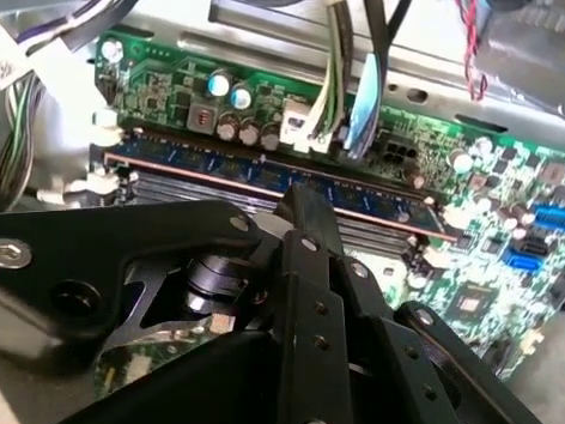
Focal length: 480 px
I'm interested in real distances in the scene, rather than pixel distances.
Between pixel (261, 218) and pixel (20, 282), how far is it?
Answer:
Approximately 71 millimeters.
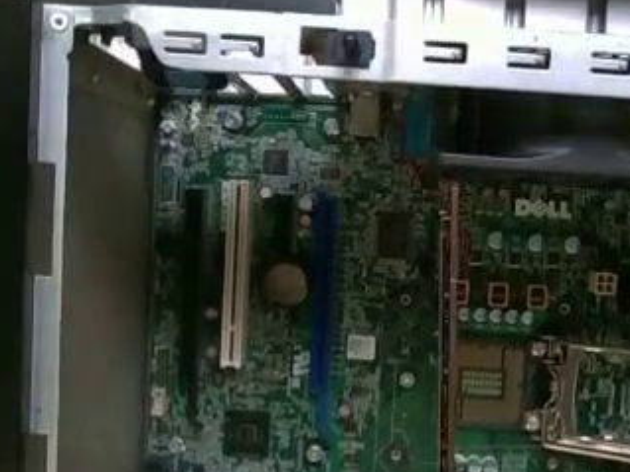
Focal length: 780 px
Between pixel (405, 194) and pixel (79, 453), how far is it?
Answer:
Approximately 178 millimeters.
